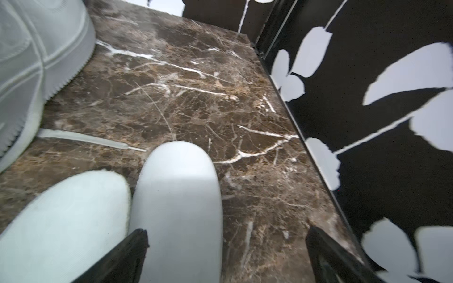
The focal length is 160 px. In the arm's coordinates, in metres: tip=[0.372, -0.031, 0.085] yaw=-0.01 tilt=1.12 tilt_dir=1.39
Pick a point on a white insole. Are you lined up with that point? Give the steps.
White insole: at (181, 196)
Where the gripper would land if it went straight down: (207, 244)
Gap right in the image ≈ -0.025 m
Gap up in the image ≈ 0.035 m
Image right, in the arm's axes = (cos(yaw), sin(yaw)) = (cos(-0.01), sin(-0.01)) = (1.000, -0.010)
Image up, in the arm's axes = (-sin(yaw), cos(yaw)) = (0.010, 1.000)
Move = gap right * image right + gap up * image up = -0.025 * (1.000, -0.010) + 0.035 * (0.010, 1.000) = (-0.025, 0.035) m
Target = tip + move = (0.372, -0.031) + (-0.025, 0.035) = (0.347, 0.004) m
Distance to move = sqrt((-0.025)^2 + 0.035^2) = 0.043 m
Lined up (within 0.02 m)? 0.043 >= 0.02, so no
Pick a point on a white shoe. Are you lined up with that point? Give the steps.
White shoe: at (36, 48)
Where the gripper would land if it went straight down: (207, 244)
Gap right in the image ≈ -0.171 m
Gap up in the image ≈ 0.130 m
Image right, in the arm's axes = (cos(yaw), sin(yaw)) = (cos(-0.01), sin(-0.01)) = (1.000, -0.010)
Image up, in the arm's axes = (-sin(yaw), cos(yaw)) = (0.010, 1.000)
Move = gap right * image right + gap up * image up = -0.171 * (1.000, -0.010) + 0.130 * (0.010, 1.000) = (-0.170, 0.132) m
Target = tip + move = (0.372, -0.031) + (-0.170, 0.132) = (0.202, 0.101) m
Distance to move = sqrt((-0.170)^2 + 0.132^2) = 0.215 m
Lined up (within 0.02 m)? 0.215 >= 0.02, so no
